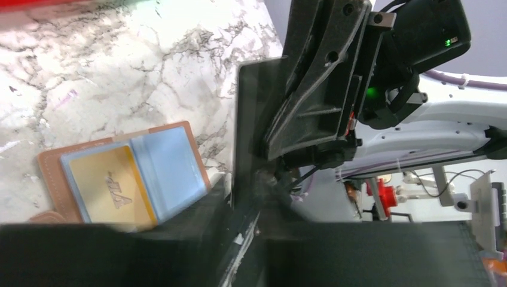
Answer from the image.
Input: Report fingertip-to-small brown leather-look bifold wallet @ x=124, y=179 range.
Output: 139 millimeters
